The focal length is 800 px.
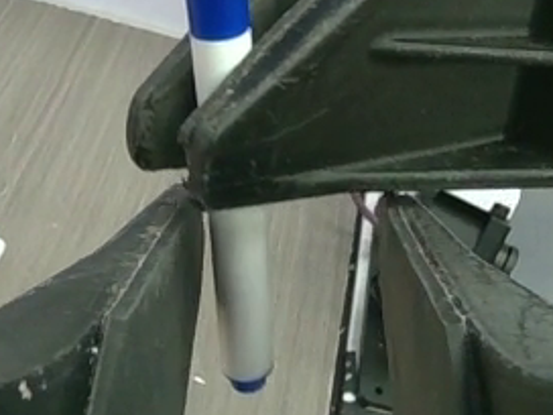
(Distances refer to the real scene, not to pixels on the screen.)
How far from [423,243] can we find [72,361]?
5.7 cm

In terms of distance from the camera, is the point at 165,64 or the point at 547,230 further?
the point at 547,230

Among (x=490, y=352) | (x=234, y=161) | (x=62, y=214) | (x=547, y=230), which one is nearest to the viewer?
(x=490, y=352)

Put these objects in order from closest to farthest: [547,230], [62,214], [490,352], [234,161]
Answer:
[490,352]
[234,161]
[62,214]
[547,230]

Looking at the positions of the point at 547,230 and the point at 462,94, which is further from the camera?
the point at 547,230

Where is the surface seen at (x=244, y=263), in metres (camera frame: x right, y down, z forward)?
(-0.005, 0.009, 0.135)

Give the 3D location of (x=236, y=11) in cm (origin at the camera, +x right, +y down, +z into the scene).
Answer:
(-0.6, -2.8, 11.3)

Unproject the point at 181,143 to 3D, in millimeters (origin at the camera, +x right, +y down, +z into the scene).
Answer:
(-14, -9, 115)

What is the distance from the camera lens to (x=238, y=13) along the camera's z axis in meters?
0.113

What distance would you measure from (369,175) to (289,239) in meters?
0.557

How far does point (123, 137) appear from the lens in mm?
720

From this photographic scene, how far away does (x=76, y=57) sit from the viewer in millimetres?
770

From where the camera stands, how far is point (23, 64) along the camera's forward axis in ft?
2.460

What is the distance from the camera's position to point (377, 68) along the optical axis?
125 millimetres

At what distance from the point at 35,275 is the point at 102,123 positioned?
0.166 meters

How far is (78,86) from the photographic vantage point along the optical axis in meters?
0.748

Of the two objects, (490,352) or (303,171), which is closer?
(490,352)

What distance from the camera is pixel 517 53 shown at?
13.9cm

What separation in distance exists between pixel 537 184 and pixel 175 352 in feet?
0.247

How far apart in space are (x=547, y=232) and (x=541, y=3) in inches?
25.27

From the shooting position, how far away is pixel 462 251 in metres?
0.110

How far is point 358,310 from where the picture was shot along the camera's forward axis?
656mm
